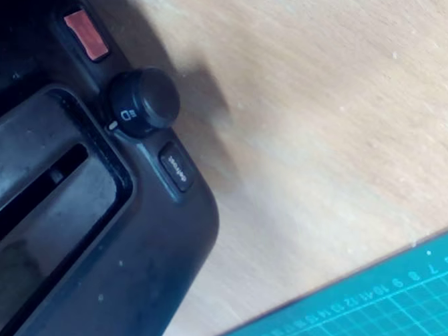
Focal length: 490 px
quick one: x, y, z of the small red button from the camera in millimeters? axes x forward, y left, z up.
[259, 80, 59]
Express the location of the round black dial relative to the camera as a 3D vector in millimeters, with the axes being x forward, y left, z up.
[256, 51, 24]
